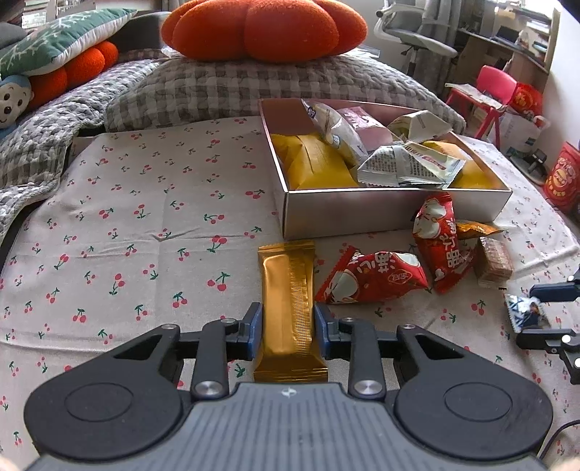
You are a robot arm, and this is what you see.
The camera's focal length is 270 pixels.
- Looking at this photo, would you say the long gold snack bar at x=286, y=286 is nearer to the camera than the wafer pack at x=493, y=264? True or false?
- True.
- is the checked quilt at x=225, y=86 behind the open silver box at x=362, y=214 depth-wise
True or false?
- True.
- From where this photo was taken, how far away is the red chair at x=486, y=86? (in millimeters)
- 1104 millimeters.
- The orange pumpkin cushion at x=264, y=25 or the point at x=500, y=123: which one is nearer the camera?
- The orange pumpkin cushion at x=264, y=25.
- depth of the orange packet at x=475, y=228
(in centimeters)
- 17.7 centimeters.
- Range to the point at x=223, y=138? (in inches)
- 12.1 inches.
